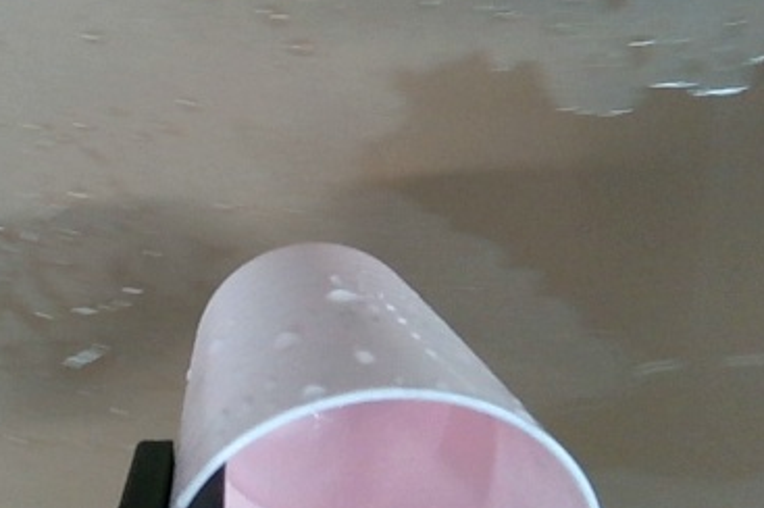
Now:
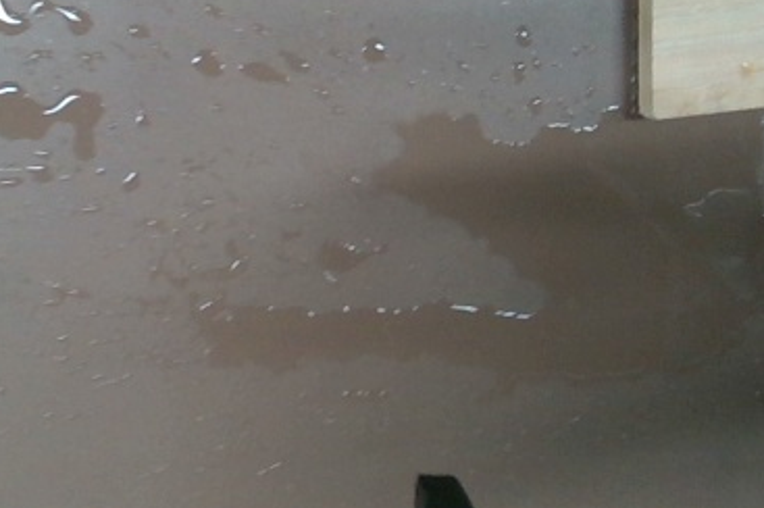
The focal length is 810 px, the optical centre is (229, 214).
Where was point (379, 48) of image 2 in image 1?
out of view
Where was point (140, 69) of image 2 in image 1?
out of view
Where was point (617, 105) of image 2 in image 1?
out of view
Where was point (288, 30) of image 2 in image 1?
out of view
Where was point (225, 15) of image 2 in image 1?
out of view
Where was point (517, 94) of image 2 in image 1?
[609, 29]
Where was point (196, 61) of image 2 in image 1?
out of view
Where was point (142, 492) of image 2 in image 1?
out of view
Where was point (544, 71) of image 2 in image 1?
out of view
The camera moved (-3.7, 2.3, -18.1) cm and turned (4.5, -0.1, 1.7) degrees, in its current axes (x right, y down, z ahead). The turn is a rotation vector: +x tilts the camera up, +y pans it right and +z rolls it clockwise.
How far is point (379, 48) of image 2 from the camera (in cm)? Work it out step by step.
In image 1: out of view, so can't triangulate
Estimated depth ~ 43.4 cm
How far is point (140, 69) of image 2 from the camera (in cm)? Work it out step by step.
In image 1: out of view, so can't triangulate
Estimated depth ~ 43.4 cm
